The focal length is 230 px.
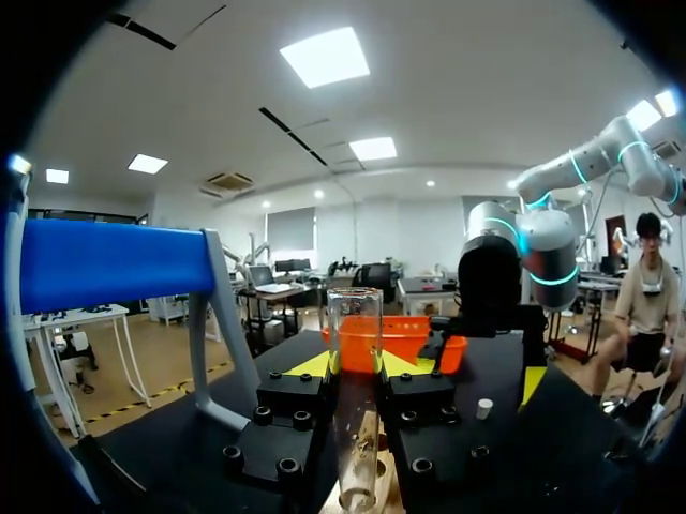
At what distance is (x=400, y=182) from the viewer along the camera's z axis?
4172 millimetres

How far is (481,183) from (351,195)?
288.1cm

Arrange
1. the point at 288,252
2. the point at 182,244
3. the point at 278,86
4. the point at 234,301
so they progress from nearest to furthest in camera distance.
the point at 182,244
the point at 234,301
the point at 278,86
the point at 288,252

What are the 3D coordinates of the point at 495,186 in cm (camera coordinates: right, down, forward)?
(298.1, -172.1, 392.1)

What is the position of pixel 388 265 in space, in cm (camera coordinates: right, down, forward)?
(52.2, -4.9, 346.4)

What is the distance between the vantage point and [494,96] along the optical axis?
1490 millimetres

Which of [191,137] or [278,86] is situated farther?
[191,137]

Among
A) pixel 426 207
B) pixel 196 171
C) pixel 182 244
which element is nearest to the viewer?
pixel 182 244

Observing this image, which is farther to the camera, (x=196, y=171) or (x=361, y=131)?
(x=196, y=171)

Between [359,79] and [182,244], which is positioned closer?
[182,244]

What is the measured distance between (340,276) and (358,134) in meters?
2.505

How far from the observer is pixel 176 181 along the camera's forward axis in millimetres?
2969

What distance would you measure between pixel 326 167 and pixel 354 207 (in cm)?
194.9

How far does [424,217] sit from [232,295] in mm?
5217

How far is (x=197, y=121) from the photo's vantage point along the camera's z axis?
1682 millimetres

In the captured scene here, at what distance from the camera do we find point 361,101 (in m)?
1.883

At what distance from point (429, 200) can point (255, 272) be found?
4.256 metres

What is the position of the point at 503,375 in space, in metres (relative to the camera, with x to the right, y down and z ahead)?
(0.292, 0.211, 0.341)

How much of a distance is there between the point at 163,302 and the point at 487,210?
4.631m

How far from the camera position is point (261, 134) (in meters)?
2.309

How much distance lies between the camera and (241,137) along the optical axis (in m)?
2.278

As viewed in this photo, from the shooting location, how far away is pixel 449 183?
4.061m

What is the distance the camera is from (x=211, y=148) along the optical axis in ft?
7.635
